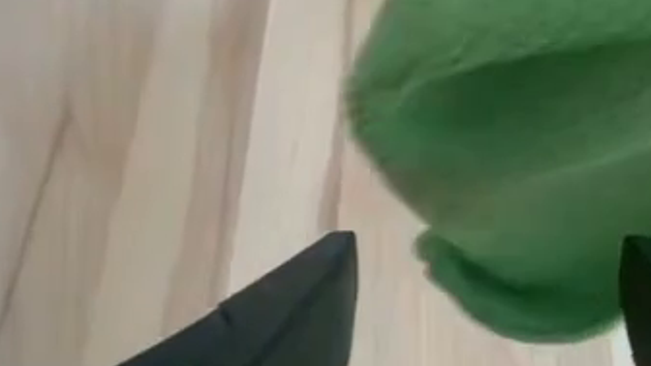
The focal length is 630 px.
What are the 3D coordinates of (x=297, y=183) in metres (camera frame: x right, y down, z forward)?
(-0.011, 0.000, 0.288)

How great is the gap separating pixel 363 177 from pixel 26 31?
5.89 inches

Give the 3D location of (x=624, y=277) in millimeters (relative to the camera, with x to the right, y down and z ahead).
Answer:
(50, 16, 99)

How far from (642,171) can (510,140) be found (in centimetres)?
2.4

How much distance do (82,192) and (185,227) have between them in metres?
0.038

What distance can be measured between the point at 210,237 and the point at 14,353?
0.244 feet

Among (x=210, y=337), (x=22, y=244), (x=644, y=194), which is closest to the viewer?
(x=210, y=337)

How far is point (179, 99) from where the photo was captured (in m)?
0.274

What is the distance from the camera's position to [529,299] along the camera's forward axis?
0.125m

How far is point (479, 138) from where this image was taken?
0.349ft

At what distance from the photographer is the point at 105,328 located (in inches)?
9.32

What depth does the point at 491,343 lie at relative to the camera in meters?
0.312

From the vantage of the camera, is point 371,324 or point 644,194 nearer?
point 644,194

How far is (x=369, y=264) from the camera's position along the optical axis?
293mm

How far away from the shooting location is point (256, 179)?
280mm

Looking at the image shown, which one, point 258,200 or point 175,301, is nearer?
point 175,301

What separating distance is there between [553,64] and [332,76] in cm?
22.3

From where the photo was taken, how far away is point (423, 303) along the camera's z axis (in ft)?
0.985

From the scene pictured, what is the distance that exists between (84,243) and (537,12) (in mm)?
196

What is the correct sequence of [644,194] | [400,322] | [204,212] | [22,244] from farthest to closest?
[400,322] → [204,212] → [22,244] → [644,194]

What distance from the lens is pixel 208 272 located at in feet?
0.850

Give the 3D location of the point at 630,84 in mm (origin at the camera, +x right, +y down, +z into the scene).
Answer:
(49, -16, 94)

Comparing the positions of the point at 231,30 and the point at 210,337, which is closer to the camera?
the point at 210,337
